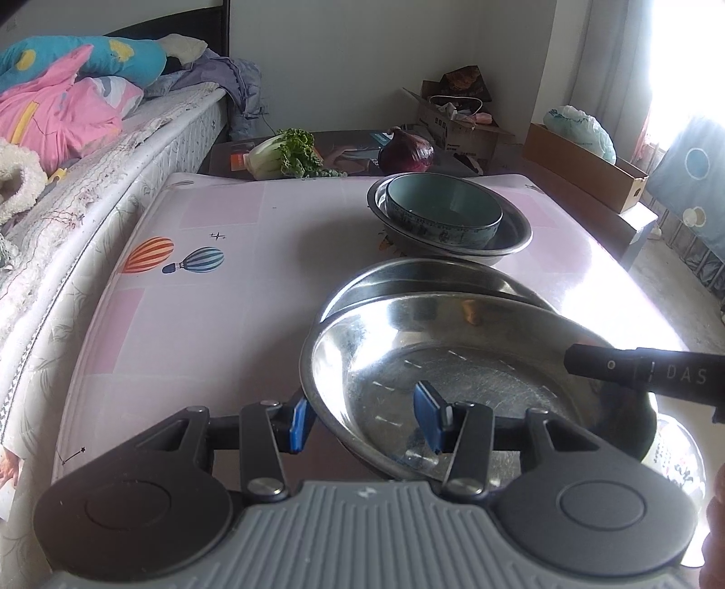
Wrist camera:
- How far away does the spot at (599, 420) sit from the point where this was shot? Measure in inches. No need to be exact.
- Around 6 in.
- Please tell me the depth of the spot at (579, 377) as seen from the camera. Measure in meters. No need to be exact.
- Around 0.18 m.
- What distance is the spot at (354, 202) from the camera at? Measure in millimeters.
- Around 402 mm.
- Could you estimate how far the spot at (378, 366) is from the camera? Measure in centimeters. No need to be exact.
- Around 19 cm.
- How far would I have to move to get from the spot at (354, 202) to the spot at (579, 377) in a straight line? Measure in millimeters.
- Around 320 mm.
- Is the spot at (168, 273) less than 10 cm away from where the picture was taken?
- Nope.
